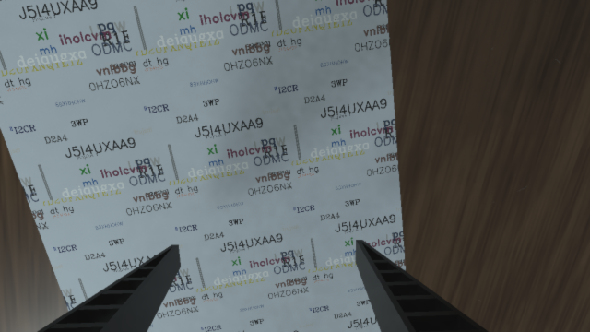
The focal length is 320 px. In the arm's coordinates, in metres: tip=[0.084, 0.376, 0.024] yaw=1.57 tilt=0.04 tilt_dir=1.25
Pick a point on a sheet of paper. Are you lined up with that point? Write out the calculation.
Sheet of paper: pixel (208, 151)
Where the gripper would land: (268, 230)
Error right in the image ≈ -0.032 m
Error up in the image ≈ 0.049 m
Image right, in the arm's axes = (cos(yaw), sin(yaw)) = (cos(1.57), sin(1.57)) = (0.001, 1.000)
Image up, in the arm's axes = (-sin(yaw), cos(yaw)) = (-1.000, 0.001)
Move = error right × image right + error up × image up = -0.032 × (0.001, 1.000) + 0.049 × (-1.000, 0.001) = (-0.049, -0.032) m
New position = tip + move = (0.084, 0.376) + (-0.049, -0.032) = (0.035, 0.344) m
Distance to move = √((-0.049)² + (-0.032)²) = 0.059 m
Lined up (within 0.02 m)? 0.059 ≥ 0.02, so no
